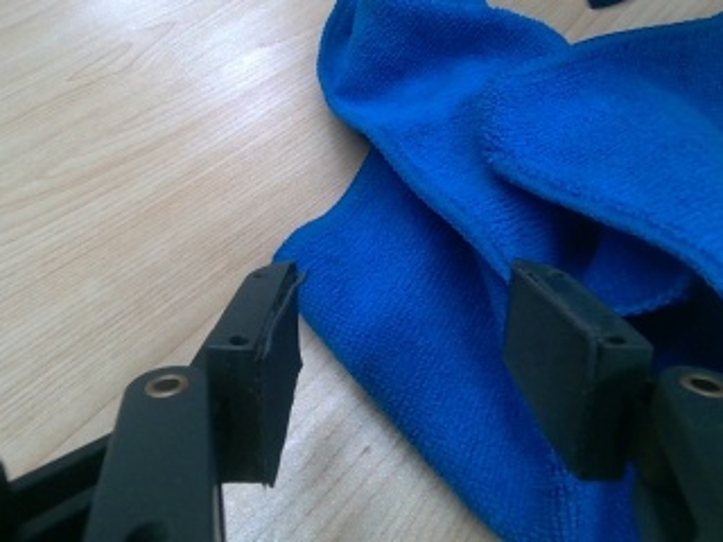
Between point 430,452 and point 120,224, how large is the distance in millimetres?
138

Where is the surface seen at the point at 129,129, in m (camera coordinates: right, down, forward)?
(-0.100, -0.061, 0.208)

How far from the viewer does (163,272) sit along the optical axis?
6.69 inches

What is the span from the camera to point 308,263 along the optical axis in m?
0.155

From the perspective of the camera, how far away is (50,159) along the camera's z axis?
0.652ft

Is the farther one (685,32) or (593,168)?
(685,32)

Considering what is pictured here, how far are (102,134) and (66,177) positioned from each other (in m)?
0.026

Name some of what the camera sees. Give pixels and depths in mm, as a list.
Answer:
- blue cloth (563, 179): 122 mm

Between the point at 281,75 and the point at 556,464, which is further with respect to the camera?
the point at 281,75

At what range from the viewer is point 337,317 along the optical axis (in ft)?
0.461

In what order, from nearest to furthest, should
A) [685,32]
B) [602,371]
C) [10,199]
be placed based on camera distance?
[602,371] → [685,32] → [10,199]

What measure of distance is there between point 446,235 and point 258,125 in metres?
0.101

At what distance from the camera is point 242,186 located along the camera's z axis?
0.626 feet

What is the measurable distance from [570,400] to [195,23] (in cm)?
25.6

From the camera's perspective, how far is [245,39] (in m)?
0.242

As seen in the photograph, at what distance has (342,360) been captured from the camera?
0.453 ft

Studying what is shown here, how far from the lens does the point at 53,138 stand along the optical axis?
0.673 ft

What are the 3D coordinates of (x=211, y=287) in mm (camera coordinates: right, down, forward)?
(-52, 6, 167)
